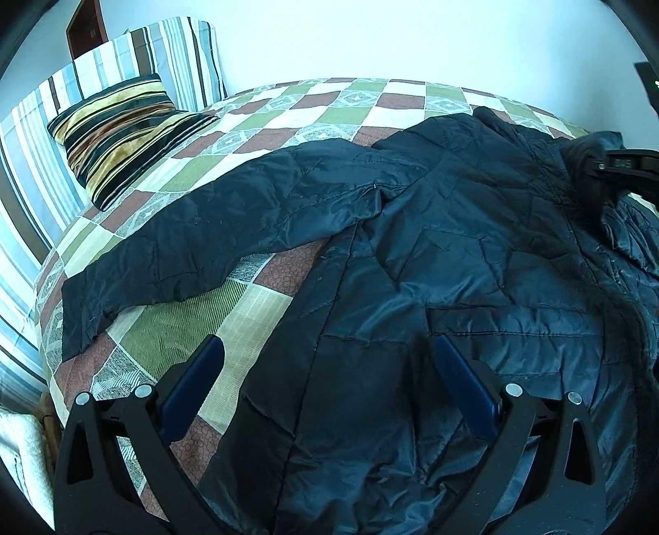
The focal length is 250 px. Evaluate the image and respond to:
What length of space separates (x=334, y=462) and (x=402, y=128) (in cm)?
41.4

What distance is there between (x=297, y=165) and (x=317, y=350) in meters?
0.20

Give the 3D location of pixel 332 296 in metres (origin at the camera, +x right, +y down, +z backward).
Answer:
(0.002, 0.019, -0.153)

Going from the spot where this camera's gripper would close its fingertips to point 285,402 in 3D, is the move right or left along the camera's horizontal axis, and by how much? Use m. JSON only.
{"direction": "left", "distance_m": 0.022}

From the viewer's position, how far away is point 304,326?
0.460 ft

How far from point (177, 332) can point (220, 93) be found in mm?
1102

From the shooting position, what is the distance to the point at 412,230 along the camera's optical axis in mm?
185

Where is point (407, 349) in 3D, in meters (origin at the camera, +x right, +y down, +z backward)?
(0.041, 0.044, -0.121)

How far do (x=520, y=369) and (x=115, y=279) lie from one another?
34.4cm

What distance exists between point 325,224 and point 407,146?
17.4 centimetres

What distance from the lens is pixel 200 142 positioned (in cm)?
47.4

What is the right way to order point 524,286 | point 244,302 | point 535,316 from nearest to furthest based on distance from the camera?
point 535,316 → point 524,286 → point 244,302

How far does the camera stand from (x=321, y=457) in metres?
0.09

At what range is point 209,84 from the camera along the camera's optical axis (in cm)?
76.7

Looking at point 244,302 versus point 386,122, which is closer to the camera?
point 244,302

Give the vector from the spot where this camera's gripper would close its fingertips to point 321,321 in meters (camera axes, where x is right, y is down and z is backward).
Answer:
(-0.004, -0.003, -0.010)

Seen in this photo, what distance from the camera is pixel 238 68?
75.3cm

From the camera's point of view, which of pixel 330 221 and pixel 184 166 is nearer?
pixel 330 221

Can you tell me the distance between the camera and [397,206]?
20.8 cm

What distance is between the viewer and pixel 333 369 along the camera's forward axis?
0.12 metres

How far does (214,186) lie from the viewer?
266 millimetres

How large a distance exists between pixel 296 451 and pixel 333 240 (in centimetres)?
15.3

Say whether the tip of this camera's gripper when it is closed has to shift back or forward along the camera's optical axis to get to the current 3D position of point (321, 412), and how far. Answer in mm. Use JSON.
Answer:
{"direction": "back", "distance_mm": 25}

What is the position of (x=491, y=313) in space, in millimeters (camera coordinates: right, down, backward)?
(93, 28, -121)

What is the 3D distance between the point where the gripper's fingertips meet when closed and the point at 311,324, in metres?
0.01

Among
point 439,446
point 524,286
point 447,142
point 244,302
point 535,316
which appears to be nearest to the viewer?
point 439,446

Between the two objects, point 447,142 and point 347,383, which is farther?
point 447,142
